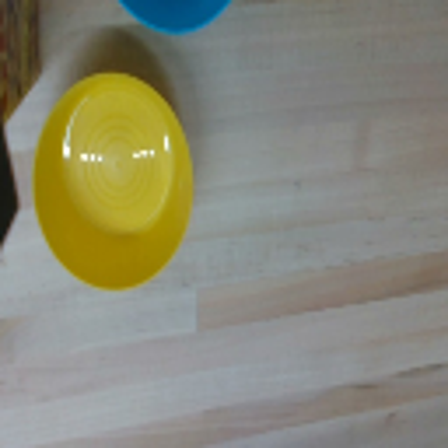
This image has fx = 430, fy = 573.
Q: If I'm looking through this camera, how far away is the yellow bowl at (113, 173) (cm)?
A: About 34.8cm
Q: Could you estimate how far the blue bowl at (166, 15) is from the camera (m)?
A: About 0.302m
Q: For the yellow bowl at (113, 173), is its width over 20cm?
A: No
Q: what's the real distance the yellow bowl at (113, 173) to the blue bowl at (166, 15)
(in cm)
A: About 10.3cm
